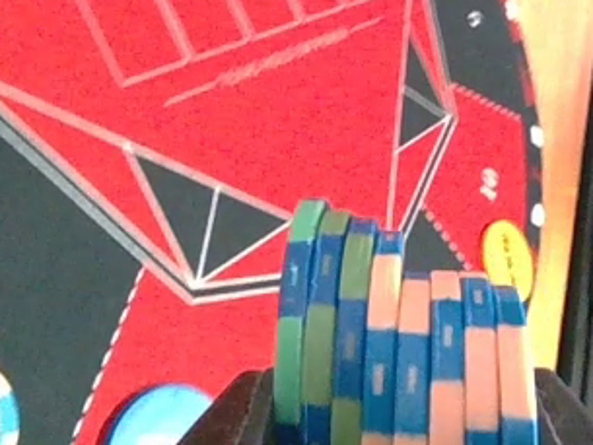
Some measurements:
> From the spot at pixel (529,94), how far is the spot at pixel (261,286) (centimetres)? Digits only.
28.2
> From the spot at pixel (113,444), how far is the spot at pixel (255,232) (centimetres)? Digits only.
10.0
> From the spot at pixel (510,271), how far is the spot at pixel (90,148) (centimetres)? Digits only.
25.9
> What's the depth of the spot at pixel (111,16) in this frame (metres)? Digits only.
0.294
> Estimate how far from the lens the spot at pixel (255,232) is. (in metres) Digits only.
0.321
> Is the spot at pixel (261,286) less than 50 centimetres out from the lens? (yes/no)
Yes
